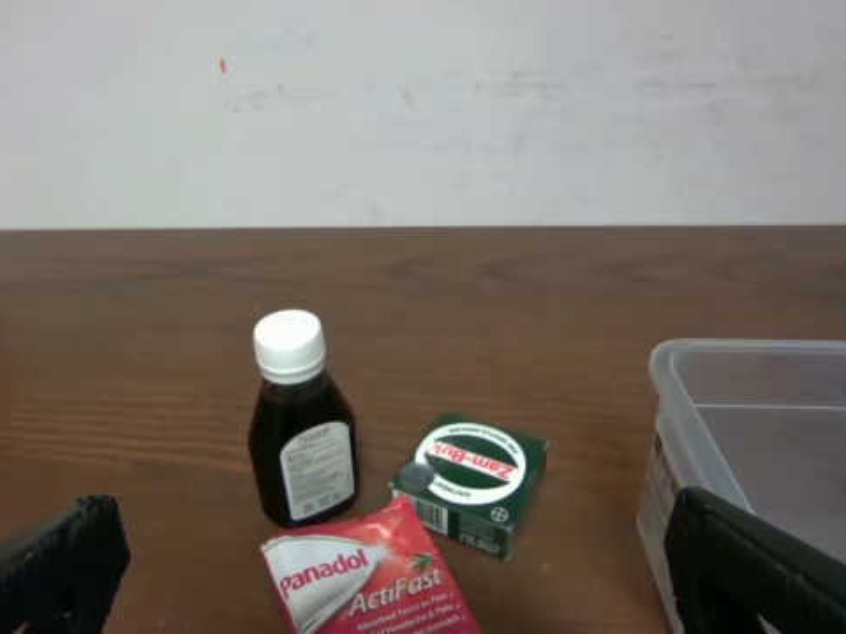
Input: If the gripper moves 8 inches in the direction it points, is it still short of the bottle, or not? True or false?
Output: false
Input: If the gripper moves 10 inches in the direction it points, is it still short of the white cap, or not? True or false?
Output: false
Input: If the gripper moves 10 inches in the direction it points, is it still short of the green Zam-Buk box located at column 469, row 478, or not? True or false?
Output: false
Input: Would the tool's pointing direction hit within 1.6 inches of the white cap? True or false?
Output: false
Input: Determine the left-right offset of the green Zam-Buk box from the fingertips. Give it in inches.
Output: right by 1.7 inches
Input: What left-right shift would put the TCP in line with the bottle (inches)?
Output: left by 1.4 inches
